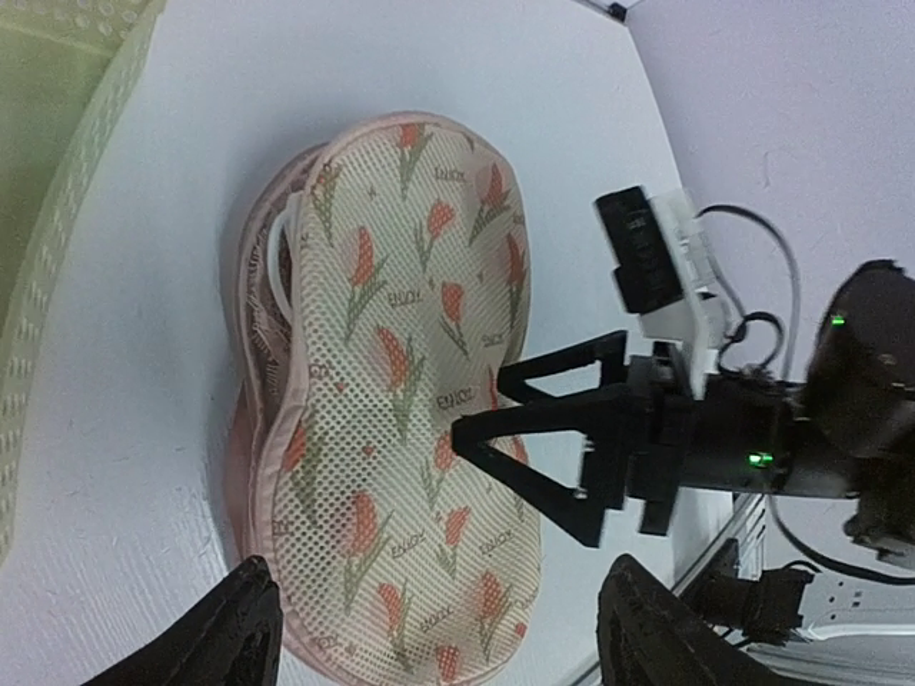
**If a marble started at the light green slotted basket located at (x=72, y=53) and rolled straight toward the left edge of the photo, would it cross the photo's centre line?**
No

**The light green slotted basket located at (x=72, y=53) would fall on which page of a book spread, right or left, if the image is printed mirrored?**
Right

